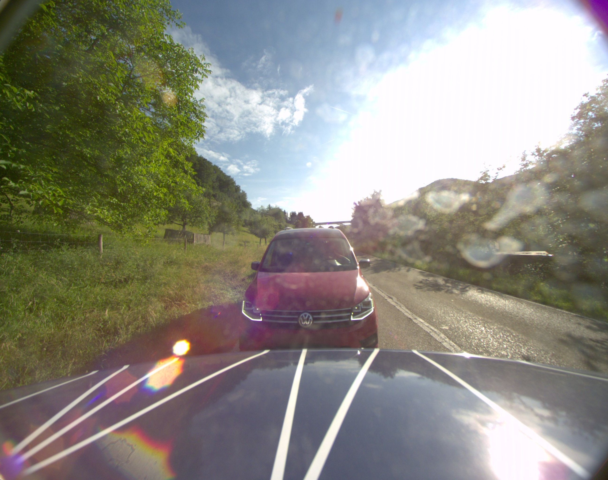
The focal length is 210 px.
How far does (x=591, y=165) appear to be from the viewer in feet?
17.4

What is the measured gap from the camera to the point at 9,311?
3.15 metres

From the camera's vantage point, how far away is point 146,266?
6.68 meters

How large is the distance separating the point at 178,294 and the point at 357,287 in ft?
16.4

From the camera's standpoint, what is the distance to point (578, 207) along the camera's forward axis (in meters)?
5.29

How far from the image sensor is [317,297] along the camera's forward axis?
8.53 ft

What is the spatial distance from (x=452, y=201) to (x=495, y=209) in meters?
3.01

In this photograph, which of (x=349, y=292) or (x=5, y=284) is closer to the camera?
(x=349, y=292)

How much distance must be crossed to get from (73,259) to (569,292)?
12.8 meters

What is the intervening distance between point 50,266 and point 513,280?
42.7ft

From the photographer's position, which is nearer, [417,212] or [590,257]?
[590,257]

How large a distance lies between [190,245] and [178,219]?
123 inches

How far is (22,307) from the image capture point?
343 cm

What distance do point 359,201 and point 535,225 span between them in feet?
82.2

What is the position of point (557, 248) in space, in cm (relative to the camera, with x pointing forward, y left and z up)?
(635, -751, -18)

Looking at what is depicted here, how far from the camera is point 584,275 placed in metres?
5.70

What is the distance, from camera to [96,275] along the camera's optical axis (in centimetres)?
538

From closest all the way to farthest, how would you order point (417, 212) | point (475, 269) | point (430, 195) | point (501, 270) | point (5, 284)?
point (5, 284), point (501, 270), point (475, 269), point (417, 212), point (430, 195)

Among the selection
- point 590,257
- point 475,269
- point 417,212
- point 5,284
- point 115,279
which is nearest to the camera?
point 5,284

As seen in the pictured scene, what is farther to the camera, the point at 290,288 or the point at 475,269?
the point at 475,269

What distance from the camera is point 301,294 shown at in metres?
2.67

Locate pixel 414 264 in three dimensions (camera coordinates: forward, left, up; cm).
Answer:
(1118, -574, -117)

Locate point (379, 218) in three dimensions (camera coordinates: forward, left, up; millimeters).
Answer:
(23729, -8269, 2695)
